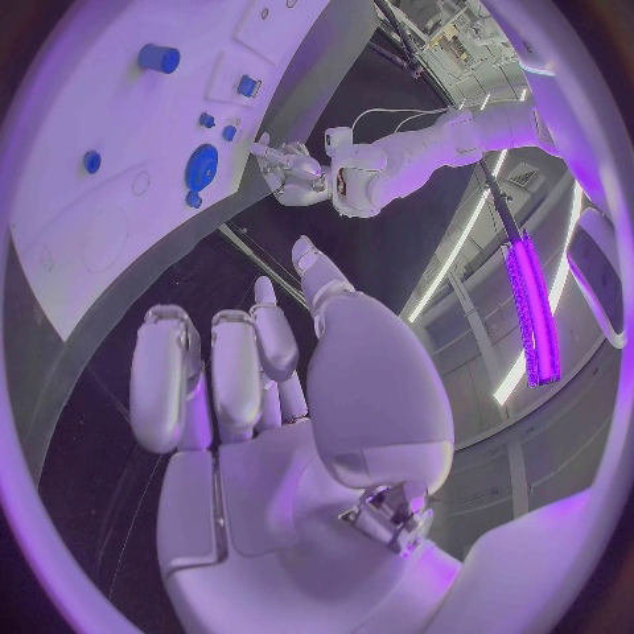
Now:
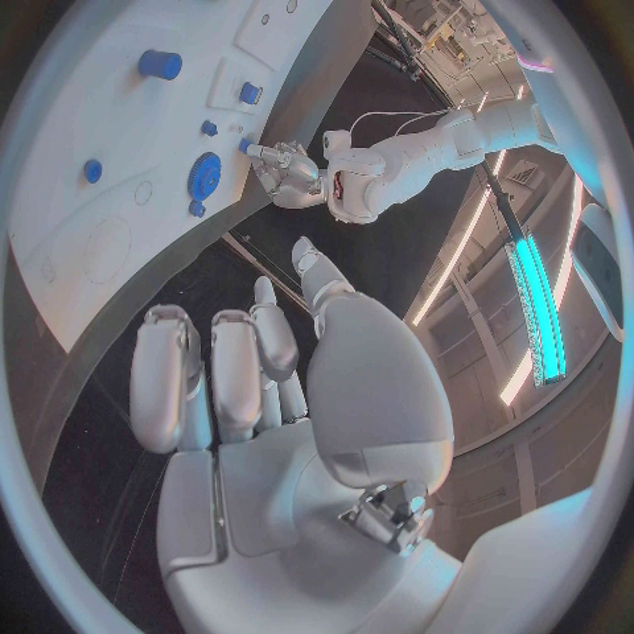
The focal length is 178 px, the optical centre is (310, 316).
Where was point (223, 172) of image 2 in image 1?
[221, 164]
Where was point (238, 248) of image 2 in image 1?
[235, 240]
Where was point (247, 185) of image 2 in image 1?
[245, 177]
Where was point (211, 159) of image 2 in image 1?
[209, 150]
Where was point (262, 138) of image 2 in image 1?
[259, 131]
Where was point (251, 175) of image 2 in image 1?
[249, 168]
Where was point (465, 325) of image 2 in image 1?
[461, 324]
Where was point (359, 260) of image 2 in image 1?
[356, 255]
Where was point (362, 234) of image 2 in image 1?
[359, 229]
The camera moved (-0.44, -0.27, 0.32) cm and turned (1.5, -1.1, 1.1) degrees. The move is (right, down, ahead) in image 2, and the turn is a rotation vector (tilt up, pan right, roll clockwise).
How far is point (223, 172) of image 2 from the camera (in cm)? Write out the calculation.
Same point in image 1: (221, 164)
Lens distortion: too large to triangulate
Depth ≈ 24.5 cm
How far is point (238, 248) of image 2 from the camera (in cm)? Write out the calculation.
Same point in image 1: (235, 240)
Lens distortion: too large to triangulate
Depth ≈ 94.7 cm
